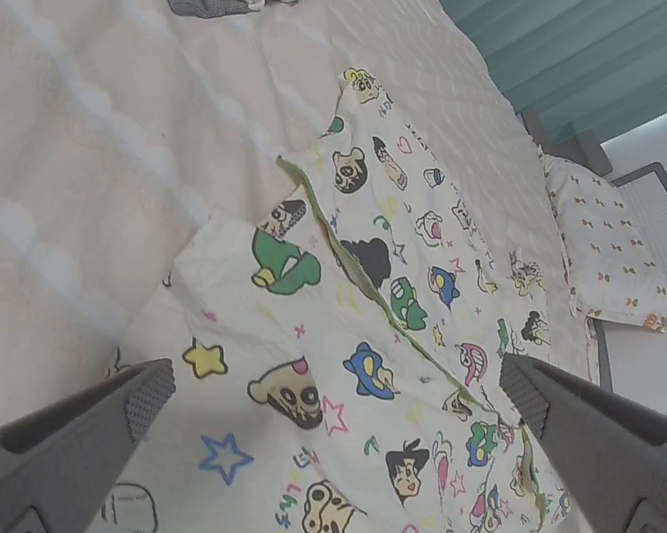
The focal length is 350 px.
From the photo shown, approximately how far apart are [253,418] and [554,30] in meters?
1.686

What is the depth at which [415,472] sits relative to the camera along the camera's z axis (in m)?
0.244

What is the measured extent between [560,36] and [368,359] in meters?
1.623

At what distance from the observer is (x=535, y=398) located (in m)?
0.080

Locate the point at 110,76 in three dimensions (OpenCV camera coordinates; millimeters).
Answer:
(-130, -104, 161)

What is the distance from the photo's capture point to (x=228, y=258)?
14.4cm

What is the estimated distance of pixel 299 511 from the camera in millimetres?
180

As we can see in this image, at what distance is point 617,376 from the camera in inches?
34.70

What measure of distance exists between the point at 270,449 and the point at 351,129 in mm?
249

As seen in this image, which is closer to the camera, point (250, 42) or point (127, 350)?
point (127, 350)

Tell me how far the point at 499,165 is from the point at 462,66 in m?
0.320

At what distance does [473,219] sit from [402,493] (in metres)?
0.353

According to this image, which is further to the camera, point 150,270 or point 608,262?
point 608,262

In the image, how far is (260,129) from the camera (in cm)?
23.0

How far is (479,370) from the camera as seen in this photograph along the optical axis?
0.338m

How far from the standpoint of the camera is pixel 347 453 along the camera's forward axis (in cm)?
20.7

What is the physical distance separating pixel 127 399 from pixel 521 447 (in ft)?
1.439

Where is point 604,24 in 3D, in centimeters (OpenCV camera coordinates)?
(114.9, -93.9, 99.7)

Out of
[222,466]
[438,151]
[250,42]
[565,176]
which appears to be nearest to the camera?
[222,466]

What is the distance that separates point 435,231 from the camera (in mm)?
367

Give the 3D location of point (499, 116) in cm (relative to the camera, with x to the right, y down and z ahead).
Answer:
(47.2, -40.3, 86.4)

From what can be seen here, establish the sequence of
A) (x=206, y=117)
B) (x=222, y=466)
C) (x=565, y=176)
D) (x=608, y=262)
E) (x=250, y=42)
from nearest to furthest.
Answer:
(x=222, y=466) → (x=206, y=117) → (x=250, y=42) → (x=608, y=262) → (x=565, y=176)

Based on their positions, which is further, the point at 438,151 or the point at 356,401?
the point at 438,151
